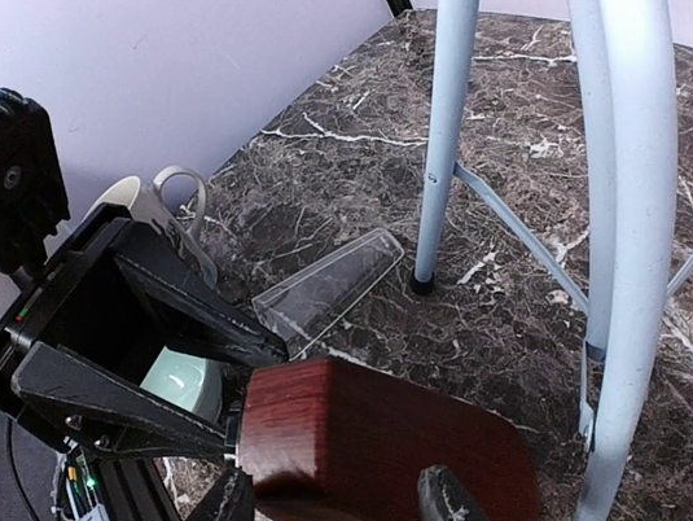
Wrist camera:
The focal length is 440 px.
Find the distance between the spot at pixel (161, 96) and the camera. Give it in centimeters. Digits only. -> 56.5
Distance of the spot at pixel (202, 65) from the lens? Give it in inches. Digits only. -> 22.9
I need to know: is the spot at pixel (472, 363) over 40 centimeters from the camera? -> No.
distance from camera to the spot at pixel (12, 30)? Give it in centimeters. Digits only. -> 40.0
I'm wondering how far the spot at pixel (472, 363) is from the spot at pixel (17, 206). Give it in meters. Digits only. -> 0.280
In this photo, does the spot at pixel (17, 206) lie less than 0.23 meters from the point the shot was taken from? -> Yes.
